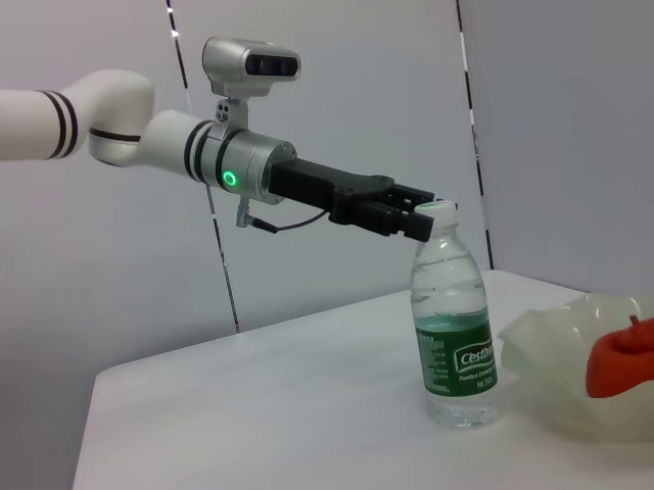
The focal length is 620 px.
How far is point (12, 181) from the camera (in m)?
0.813
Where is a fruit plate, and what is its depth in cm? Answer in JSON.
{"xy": [548, 342], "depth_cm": 55.4}
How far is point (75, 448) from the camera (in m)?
0.869
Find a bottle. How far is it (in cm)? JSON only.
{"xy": [448, 291], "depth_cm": 48.5}
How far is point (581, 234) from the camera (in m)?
0.777
